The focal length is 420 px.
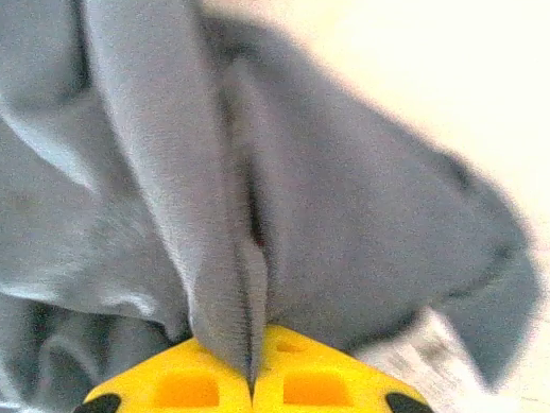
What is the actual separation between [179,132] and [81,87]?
6.6 cm

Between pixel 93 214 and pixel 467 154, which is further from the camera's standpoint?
pixel 467 154

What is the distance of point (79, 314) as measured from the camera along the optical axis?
0.15 m

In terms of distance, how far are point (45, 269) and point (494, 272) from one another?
15.4 centimetres

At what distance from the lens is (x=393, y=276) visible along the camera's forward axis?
0.14 metres

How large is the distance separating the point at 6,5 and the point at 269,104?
109mm

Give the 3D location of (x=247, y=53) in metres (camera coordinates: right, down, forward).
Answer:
(-0.010, -0.057, 0.154)

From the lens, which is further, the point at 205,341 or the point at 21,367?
the point at 21,367

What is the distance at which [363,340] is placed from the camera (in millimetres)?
138

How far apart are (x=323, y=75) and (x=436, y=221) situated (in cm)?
6.6

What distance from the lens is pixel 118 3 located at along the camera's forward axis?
0.359 feet

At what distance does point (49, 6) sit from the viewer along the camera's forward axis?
14.5cm

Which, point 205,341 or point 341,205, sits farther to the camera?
point 341,205

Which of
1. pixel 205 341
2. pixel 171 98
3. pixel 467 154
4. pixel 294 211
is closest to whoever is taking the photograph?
pixel 205 341

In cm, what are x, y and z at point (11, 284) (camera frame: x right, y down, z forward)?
(-9.2, 2.7, 13.9)

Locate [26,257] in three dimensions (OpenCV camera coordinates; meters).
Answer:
(-0.087, 0.018, 0.139)

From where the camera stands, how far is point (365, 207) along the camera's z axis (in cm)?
14.2

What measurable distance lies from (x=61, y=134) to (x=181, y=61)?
5.5 cm

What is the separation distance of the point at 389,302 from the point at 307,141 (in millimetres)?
59

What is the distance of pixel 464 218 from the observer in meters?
0.15

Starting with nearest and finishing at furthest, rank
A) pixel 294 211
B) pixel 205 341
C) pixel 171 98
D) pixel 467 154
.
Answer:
pixel 205 341 < pixel 171 98 < pixel 294 211 < pixel 467 154

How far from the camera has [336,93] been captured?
0.501 feet

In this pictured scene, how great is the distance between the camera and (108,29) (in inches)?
4.27
